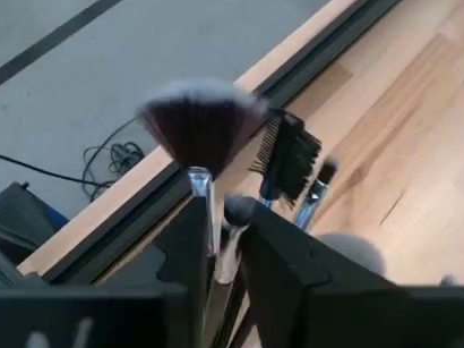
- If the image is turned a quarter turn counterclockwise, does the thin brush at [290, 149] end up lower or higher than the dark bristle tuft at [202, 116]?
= higher
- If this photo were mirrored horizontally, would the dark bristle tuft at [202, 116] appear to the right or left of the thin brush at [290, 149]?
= right
